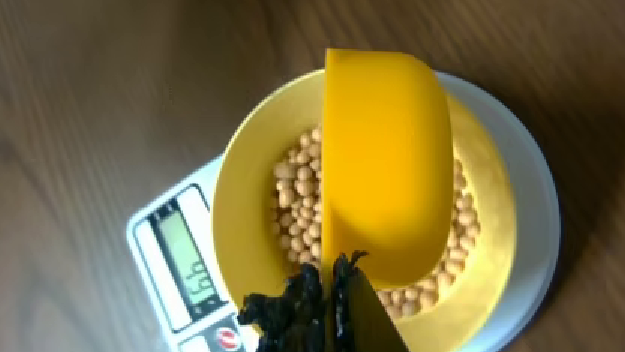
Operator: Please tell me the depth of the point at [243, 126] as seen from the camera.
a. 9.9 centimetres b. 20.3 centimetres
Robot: b. 20.3 centimetres
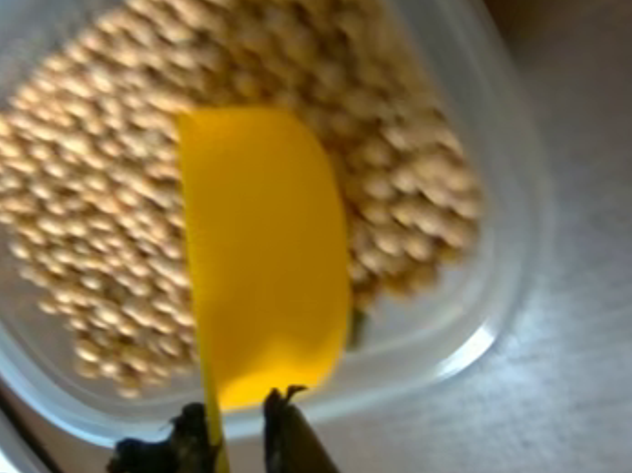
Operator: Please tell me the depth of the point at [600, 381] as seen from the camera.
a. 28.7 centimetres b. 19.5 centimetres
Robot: b. 19.5 centimetres
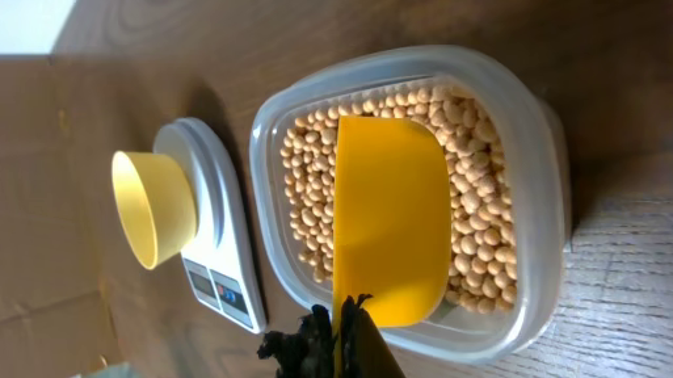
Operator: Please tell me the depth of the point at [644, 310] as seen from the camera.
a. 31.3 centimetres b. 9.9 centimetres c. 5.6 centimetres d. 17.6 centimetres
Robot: d. 17.6 centimetres
